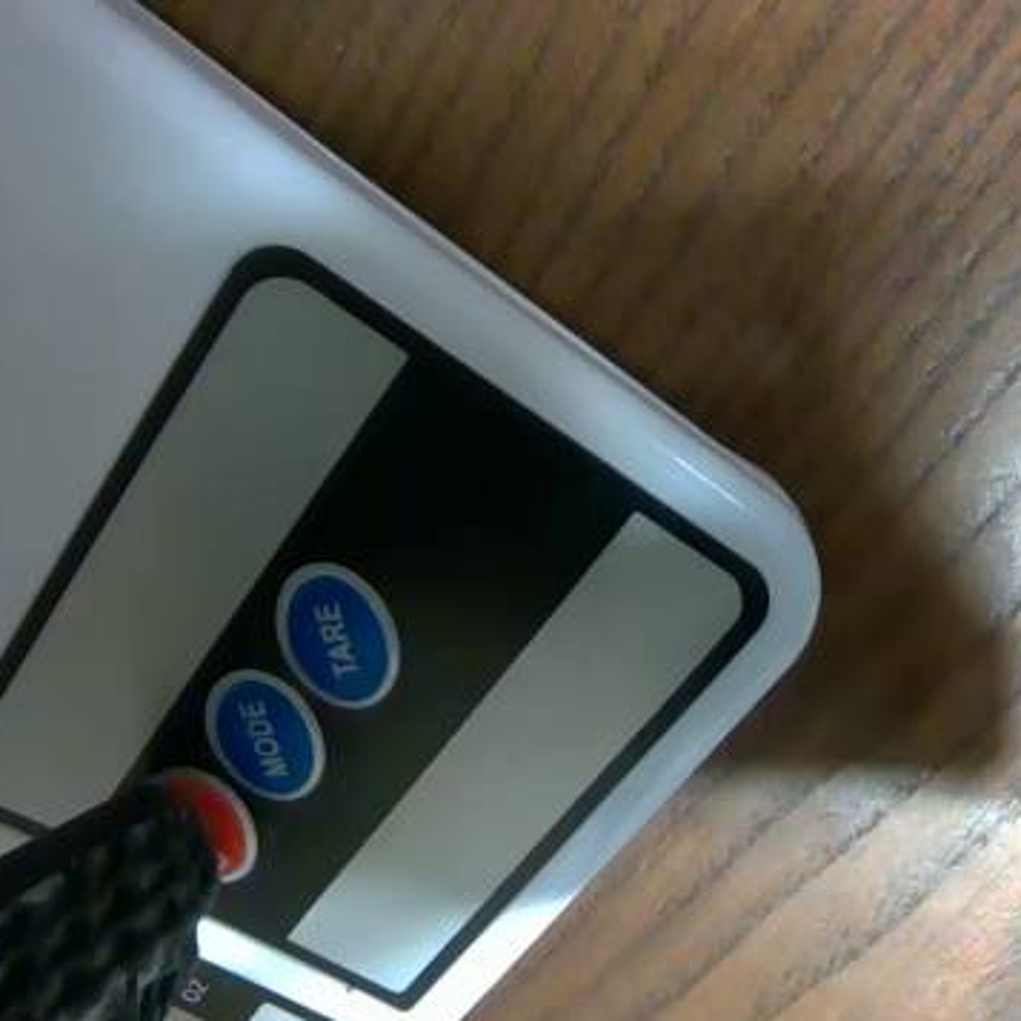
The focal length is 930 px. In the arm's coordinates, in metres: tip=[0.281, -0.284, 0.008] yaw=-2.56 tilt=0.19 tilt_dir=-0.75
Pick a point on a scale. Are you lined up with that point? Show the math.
Scale: pixel (238, 527)
Going straight down, the gripper lands at: (642, 836)
Gap right in the picture ≈ -0.035 m
Gap up in the picture ≈ 0.035 m
Picture right, in the arm's axes = (cos(yaw), sin(yaw)) = (cos(-2.56), sin(-2.56)) = (-0.836, -0.549)
Picture up, in the arm's axes = (-sin(yaw), cos(yaw)) = (0.549, -0.836)
Move = gap right × picture right + gap up × picture up = -0.035 × (-0.836, -0.549) + 0.035 × (0.549, -0.836) = (0.048, -0.010) m
New position = tip + move = (0.281, -0.284) + (0.048, -0.010) = (0.329, -0.294) m
Length of the move = √(0.048² + (-0.010)²) = 0.049 m
Lined up (within 0.02 m)? 0.049 ≥ 0.02, so no
